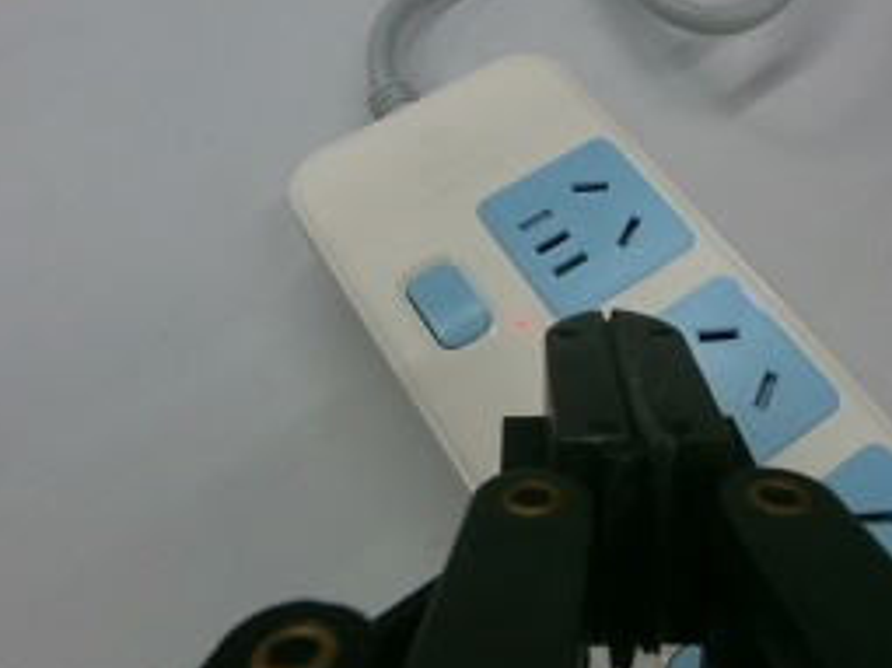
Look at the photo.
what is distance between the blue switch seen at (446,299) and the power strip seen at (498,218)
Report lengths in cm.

roughly 2.1 cm

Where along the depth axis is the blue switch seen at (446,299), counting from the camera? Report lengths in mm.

roughly 151 mm

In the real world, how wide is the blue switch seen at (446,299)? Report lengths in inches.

roughly 0.4 in

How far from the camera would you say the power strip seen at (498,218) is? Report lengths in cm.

roughly 15.9 cm

